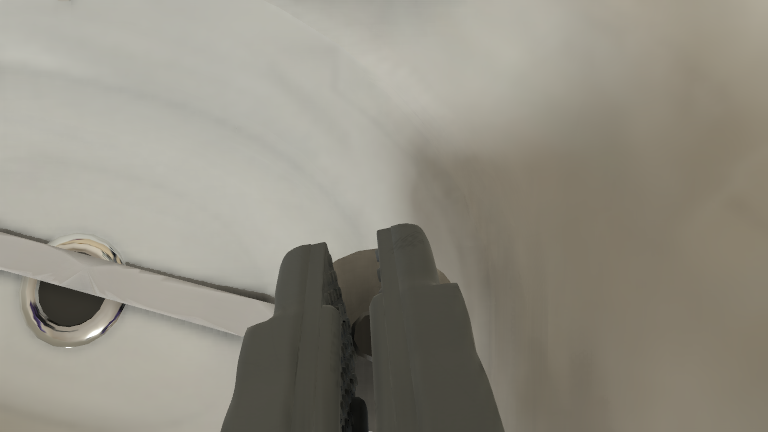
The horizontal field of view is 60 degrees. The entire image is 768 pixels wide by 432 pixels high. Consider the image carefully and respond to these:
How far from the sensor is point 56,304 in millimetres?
329

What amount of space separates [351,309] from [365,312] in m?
0.010

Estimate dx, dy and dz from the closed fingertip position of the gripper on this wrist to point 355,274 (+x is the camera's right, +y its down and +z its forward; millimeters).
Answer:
(-3, -2, 11)

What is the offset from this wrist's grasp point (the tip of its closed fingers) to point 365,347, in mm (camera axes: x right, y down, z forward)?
(0, 13, -3)

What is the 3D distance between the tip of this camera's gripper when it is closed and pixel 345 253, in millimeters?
143

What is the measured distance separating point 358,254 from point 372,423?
41mm

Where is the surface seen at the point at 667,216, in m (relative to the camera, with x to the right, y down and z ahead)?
(0.083, 0.000, 0.194)

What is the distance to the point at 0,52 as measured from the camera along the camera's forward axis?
31.5 centimetres

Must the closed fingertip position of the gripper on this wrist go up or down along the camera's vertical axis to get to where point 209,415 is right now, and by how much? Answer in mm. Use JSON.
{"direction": "down", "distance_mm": 76}

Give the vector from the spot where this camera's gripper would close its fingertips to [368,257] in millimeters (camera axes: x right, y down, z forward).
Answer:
(1, -6, 12)

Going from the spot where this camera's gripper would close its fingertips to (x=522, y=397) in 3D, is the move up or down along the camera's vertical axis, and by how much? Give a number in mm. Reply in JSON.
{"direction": "down", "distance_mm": 35}

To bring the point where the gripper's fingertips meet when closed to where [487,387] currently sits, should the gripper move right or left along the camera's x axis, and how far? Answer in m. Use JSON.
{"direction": "right", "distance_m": 0.019}

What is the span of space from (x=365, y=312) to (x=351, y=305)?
0.011 m

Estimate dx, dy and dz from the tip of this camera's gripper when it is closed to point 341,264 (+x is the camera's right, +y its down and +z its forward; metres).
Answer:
(-0.006, -0.004, 0.012)

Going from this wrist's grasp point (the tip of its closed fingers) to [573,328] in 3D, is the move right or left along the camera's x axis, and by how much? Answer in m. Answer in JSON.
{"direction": "right", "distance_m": 0.059}

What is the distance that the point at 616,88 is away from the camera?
0.669 feet

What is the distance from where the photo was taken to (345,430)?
115mm

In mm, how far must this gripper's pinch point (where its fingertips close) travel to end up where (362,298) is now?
11

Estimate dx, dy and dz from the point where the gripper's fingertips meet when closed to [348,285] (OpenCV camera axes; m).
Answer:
(-0.004, 0.001, 0.011)

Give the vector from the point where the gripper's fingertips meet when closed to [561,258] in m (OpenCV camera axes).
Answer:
(0.057, -0.004, 0.041)
